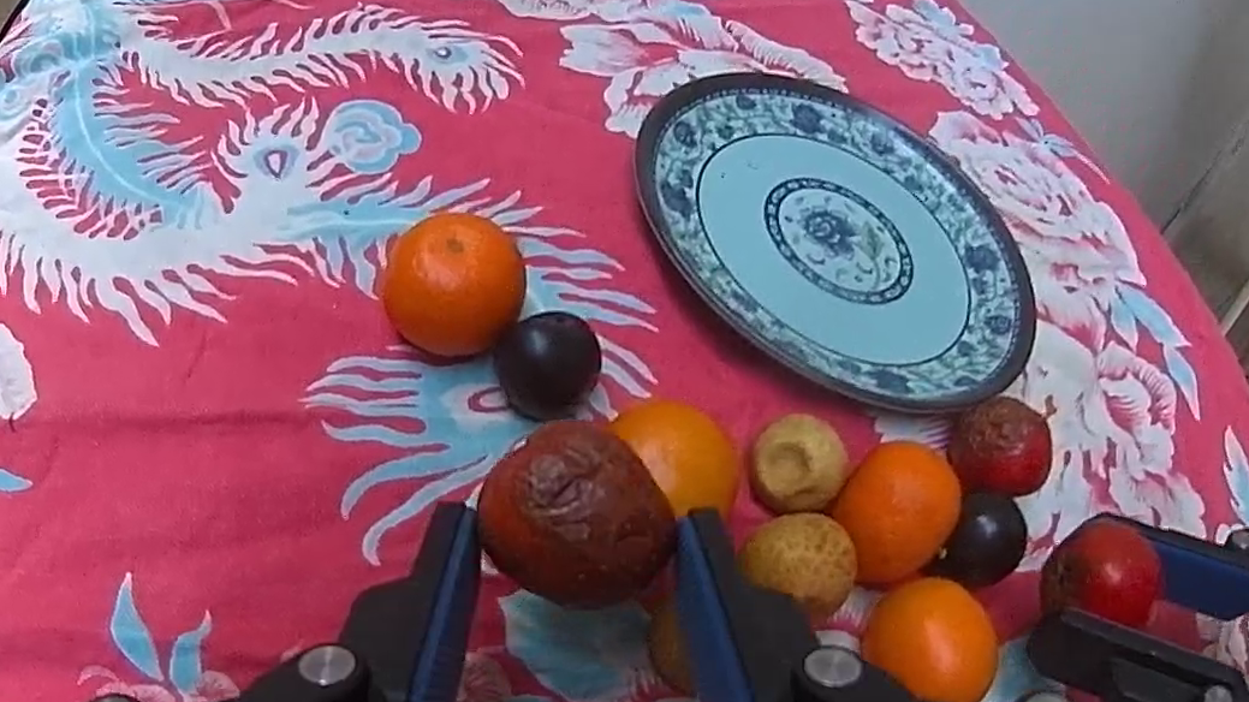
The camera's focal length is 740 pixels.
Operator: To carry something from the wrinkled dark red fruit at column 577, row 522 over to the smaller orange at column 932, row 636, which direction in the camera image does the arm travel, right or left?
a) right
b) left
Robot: a)
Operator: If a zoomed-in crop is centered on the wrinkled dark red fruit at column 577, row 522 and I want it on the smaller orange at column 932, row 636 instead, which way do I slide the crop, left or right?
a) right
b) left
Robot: a)
